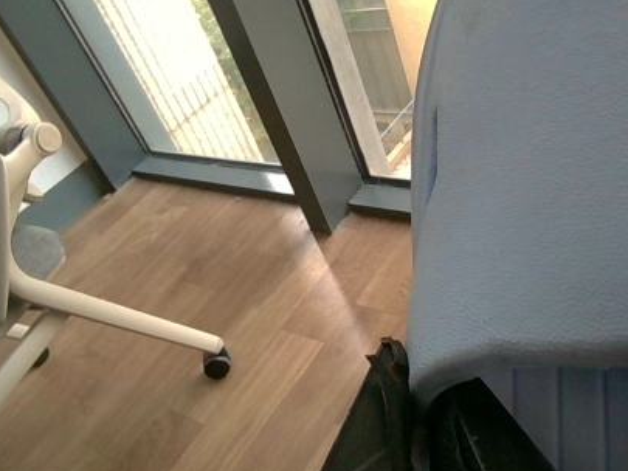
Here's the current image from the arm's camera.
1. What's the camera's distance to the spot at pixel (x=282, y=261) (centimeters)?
around 128.4 cm
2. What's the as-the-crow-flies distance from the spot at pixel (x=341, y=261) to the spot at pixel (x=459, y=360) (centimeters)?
around 114.2 cm
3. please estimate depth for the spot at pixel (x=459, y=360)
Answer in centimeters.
around 7.5 cm
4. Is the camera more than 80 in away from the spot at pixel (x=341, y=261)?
nope
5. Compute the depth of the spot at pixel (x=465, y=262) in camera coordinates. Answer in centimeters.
around 7.8 cm
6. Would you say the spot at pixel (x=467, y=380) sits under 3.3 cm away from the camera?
nope
